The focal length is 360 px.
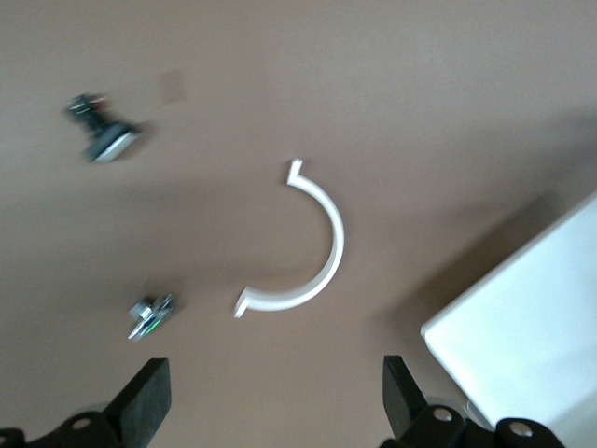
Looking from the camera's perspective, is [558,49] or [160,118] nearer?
[160,118]

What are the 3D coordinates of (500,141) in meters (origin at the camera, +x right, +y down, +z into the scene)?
(0.236, -0.103, 0.426)

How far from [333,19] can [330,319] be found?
0.345 m

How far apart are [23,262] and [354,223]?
1.238 ft

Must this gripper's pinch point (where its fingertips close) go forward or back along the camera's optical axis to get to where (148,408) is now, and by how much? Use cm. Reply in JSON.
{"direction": "back", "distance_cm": 3.5}

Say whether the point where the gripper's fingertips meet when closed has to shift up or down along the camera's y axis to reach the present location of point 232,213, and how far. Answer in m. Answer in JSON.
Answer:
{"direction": "up", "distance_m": 0.079}

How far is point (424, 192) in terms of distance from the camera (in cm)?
43.2

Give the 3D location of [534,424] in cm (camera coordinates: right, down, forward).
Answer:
(6.2, 5.3, 9.6)

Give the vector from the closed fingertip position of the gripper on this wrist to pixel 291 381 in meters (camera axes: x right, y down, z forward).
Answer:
(-0.003, 0.142, 0.316)

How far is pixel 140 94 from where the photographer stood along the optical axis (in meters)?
0.370

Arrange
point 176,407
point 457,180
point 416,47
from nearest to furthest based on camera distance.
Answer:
point 416,47 → point 457,180 → point 176,407

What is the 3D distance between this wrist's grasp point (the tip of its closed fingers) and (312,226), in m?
0.271

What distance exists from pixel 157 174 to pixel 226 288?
154 mm

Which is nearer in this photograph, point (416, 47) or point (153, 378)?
point (153, 378)

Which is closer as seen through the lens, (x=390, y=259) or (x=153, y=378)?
(x=153, y=378)

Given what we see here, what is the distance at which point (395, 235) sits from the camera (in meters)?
0.442

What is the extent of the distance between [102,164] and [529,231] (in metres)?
0.518

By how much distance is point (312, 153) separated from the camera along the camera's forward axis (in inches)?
15.95

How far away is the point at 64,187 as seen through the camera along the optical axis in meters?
0.385

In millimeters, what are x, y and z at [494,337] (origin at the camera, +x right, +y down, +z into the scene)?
(228, 129, 423)

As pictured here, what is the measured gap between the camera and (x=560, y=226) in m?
0.376

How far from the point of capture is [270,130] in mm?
393

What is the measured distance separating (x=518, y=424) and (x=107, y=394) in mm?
496

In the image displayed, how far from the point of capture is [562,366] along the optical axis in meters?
0.448

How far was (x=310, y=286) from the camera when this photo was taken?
43.6 cm

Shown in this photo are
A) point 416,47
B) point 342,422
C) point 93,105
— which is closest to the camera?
point 93,105

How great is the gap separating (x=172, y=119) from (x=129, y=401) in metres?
0.324
